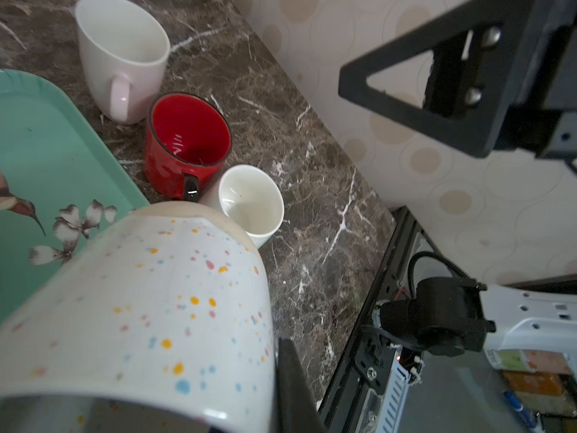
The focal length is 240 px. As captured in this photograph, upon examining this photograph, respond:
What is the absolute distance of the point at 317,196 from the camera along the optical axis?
1.518ft

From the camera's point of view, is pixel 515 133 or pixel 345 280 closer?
pixel 515 133

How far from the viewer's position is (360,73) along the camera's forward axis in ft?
0.444

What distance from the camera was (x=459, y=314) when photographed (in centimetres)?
32.3

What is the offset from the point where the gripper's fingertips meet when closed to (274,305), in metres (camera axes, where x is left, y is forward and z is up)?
(0.010, 0.234, -0.063)

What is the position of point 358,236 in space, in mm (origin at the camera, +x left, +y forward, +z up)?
(-134, 493, -37)

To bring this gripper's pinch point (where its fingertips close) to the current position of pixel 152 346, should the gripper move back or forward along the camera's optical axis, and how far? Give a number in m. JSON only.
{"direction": "back", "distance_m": 0.046}

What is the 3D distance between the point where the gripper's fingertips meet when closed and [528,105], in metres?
0.149

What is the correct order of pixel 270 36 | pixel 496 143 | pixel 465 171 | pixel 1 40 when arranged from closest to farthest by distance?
pixel 496 143 → pixel 1 40 → pixel 465 171 → pixel 270 36

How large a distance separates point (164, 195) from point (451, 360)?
23.85 inches

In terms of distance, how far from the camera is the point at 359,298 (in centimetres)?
43.1

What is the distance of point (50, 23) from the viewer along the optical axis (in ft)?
0.916

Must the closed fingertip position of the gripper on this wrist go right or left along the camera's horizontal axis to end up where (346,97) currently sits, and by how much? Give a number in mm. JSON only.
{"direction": "right", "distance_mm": 41}

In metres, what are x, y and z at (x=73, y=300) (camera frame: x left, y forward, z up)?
(0.049, 0.051, -0.018)

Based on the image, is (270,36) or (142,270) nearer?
(142,270)

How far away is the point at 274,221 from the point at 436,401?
1.446 feet

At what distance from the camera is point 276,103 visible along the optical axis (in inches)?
19.34

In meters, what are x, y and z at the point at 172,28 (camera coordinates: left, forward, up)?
(0.201, 0.400, 0.304)

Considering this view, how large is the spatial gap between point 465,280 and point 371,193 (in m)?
0.267

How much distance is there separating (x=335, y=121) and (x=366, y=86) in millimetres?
532

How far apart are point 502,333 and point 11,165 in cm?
54.5

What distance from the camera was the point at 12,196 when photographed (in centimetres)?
20.0

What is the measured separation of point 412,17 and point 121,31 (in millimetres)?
489

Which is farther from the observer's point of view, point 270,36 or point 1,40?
point 270,36

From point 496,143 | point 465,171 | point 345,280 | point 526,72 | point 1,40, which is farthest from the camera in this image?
point 465,171

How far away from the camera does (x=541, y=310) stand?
0.983 feet

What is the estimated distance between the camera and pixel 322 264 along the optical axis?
1.339ft
